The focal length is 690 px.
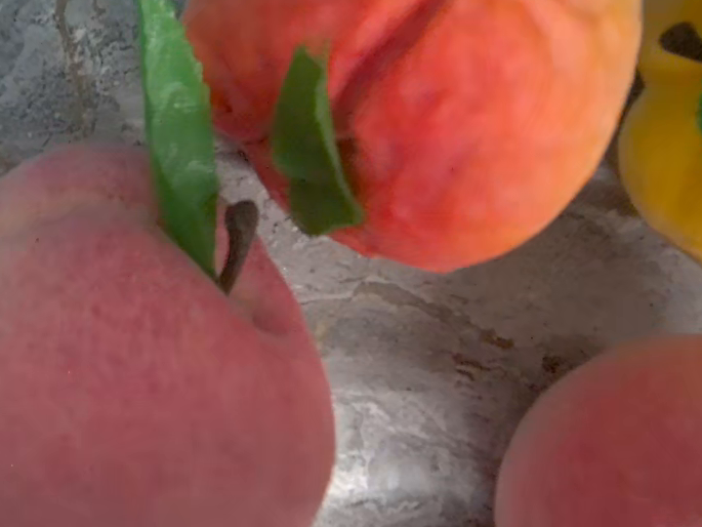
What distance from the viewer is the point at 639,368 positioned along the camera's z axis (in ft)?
0.501

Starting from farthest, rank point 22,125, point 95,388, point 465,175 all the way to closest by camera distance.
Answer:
point 22,125 → point 465,175 → point 95,388

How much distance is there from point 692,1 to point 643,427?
7.3cm

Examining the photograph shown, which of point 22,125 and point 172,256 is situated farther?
point 22,125

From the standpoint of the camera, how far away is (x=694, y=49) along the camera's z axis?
0.488 ft

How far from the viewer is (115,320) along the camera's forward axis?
0.087 meters

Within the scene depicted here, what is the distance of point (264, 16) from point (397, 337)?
0.089 m

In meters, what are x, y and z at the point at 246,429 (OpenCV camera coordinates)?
(-0.015, 0.021, 0.096)

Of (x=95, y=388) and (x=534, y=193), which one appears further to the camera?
(x=534, y=193)

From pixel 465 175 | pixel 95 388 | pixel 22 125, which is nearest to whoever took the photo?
pixel 95 388

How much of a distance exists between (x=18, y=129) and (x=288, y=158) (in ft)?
0.223

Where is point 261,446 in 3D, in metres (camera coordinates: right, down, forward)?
(-0.013, 0.024, 0.098)

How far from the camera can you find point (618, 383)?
0.151 meters

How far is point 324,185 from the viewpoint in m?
0.108

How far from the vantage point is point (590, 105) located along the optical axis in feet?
0.365

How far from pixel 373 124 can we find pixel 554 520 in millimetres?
79

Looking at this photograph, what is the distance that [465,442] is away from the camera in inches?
7.21

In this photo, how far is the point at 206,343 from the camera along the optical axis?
0.308ft

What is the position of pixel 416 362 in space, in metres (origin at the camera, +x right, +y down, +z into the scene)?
(0.013, 0.021, 0.176)

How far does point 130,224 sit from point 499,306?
0.106 meters

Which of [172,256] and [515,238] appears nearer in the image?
[172,256]

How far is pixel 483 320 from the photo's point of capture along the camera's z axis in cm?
18.1
